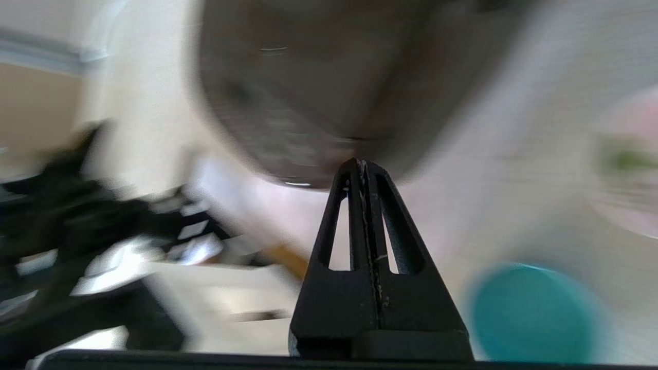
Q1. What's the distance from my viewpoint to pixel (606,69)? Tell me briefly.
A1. Roughly 29.0cm from the viewpoint.

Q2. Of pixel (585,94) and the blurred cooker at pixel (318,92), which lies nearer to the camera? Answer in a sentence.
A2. That would be the blurred cooker at pixel (318,92).

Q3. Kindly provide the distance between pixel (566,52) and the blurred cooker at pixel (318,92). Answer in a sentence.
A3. They're about 23.9cm apart.

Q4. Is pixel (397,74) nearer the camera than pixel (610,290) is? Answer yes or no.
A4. yes

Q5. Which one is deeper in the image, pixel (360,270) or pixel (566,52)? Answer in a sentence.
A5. My answer is pixel (566,52).

